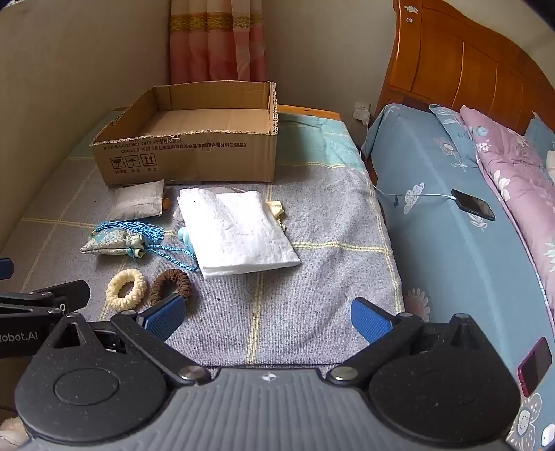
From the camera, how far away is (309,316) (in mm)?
232

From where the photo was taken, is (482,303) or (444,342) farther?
(482,303)

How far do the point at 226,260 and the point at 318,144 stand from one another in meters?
0.31

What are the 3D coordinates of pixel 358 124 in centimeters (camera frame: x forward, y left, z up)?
(130.3, -50.8, 64.0)

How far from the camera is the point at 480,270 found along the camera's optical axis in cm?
43.0

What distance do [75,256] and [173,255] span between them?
0.458 feet

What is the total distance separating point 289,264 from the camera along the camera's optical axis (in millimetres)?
262

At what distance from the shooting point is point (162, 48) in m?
0.68

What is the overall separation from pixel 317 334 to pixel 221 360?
3.54 inches

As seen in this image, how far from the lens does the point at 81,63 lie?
0.35 m

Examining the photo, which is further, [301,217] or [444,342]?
[301,217]

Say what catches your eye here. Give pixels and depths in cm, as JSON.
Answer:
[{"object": "folded white cloth", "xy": [236, 229], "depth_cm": 24.9}]

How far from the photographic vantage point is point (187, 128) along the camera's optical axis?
1.375ft

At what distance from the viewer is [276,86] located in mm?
1176

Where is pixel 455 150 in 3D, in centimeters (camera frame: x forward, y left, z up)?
(77.0, -72.6, 33.9)

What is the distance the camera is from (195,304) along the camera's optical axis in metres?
0.24

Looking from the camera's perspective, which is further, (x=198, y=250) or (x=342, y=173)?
(x=342, y=173)

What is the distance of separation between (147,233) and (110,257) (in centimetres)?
5.6
